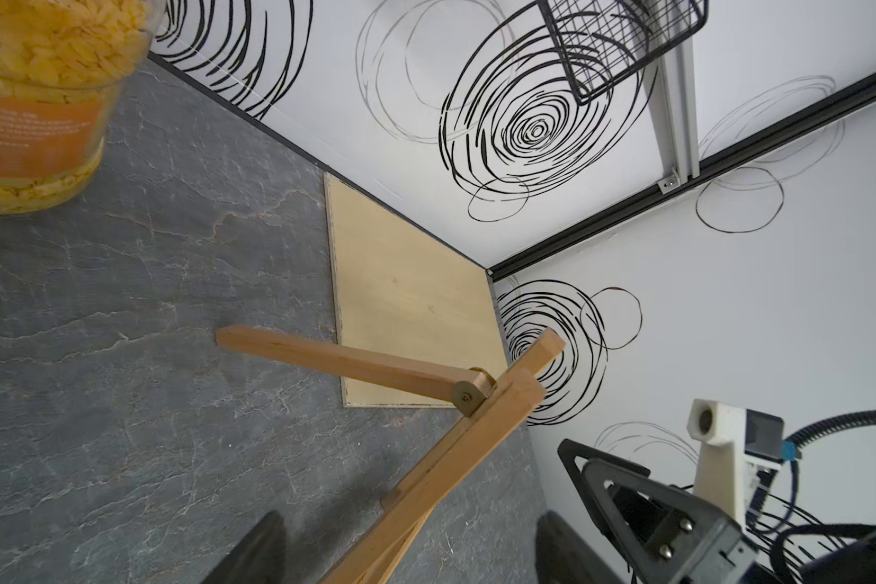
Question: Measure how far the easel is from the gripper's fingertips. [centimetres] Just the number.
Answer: 7

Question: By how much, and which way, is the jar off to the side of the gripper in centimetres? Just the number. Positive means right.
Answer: -17

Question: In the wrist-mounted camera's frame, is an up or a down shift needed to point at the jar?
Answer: up

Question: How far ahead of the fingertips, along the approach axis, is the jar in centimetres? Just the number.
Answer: 12

